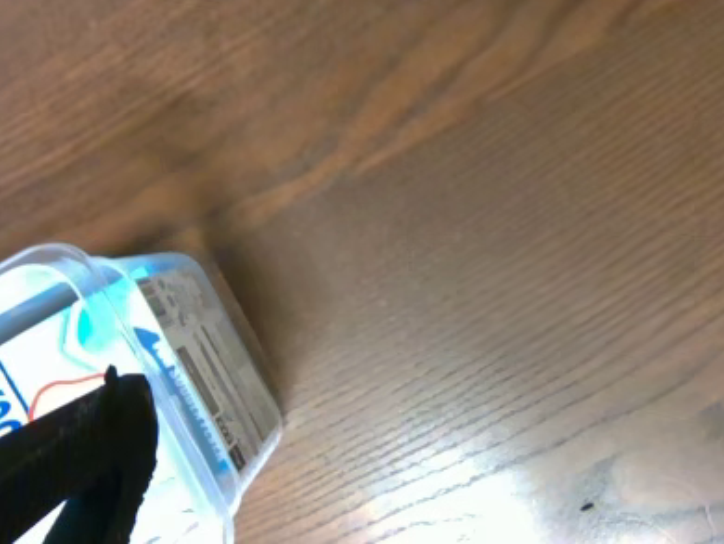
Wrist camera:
Q: Can you see if the container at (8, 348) is left of the fingertips?
A: Yes.
Q: Would a 7.1 centimetres advance of the TCP along its approach vector fall short of the container?
A: Yes.
